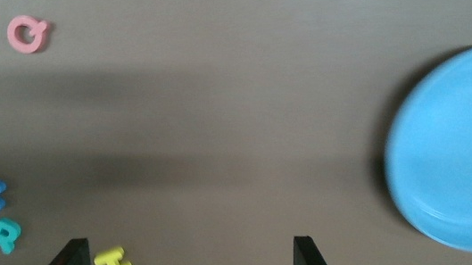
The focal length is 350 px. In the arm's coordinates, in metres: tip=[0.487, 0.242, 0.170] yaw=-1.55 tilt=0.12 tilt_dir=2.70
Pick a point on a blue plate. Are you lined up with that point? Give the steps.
Blue plate: pixel (442, 146)
Spot straight below the gripper: (211, 139)
Error right in the picture ≈ 0.218 m
Error up in the picture ≈ -0.008 m
Picture right, in the arm's axes = (cos(yaw), sin(yaw)) = (cos(-1.55), sin(-1.55)) = (0.021, -1.000)
Picture up, in the arm's axes = (-sin(yaw), cos(yaw)) = (1.000, 0.021)
Move = error right × picture right + error up × picture up = 0.218 × (0.021, -1.000) + (-0.008) × (1.000, 0.021) = (-0.003, -0.218) m
Target = tip + move = (0.487, 0.242) + (-0.003, -0.218) = (0.484, 0.024) m
Length of the move = √((-0.003)² + (-0.218)²) = 0.218 m
Lined up (within 0.02 m)? 0.218 ≥ 0.02, so no
